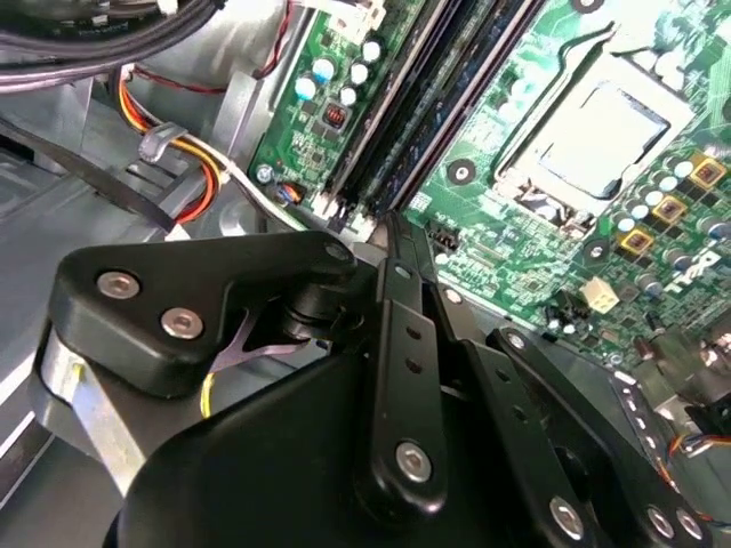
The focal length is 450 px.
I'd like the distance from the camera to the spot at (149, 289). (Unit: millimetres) Around 75 mm.
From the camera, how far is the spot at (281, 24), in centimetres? Approximately 17 cm.
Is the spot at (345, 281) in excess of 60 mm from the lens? Yes.
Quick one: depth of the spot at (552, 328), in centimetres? Estimated at 22 cm.
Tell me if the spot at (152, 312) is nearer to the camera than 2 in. No.
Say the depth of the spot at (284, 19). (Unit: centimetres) The depth is 17 cm.
